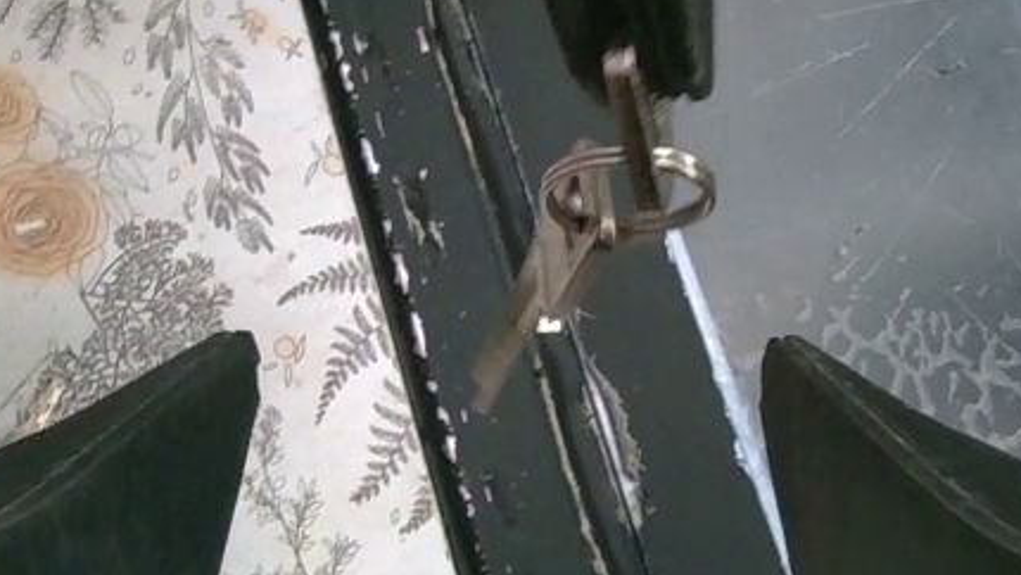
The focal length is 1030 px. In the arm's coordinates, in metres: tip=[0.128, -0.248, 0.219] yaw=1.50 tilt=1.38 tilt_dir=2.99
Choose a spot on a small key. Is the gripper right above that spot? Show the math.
Small key: at (580, 245)
Spot straight below the gripper: (510, 355)
Offset right in the picture ≈ -0.007 m, ignoring height (the point only appears right of the landing spot because of the viewpoint)
Offset up in the picture ≈ -0.001 m
Picture right, in the arm's axes = (cos(yaw), sin(yaw)) = (cos(1.50), sin(1.50)) = (0.071, 0.997)
Picture up, in the arm's axes = (-sin(yaw), cos(yaw)) = (-0.997, 0.071)
Move = offset right × picture right + offset up × picture up = -0.007 × (0.071, 0.997) + (-0.001) × (-0.997, 0.071) = (0.001, -0.007) m
Target = tip + move = (0.128, -0.248) + (0.001, -0.007) = (0.129, -0.255) m
Length of the move = √(0.001² + (-0.007)²) = 0.007 m
Lined up (within 0.02 m)? 0.007 < 0.02, so yes
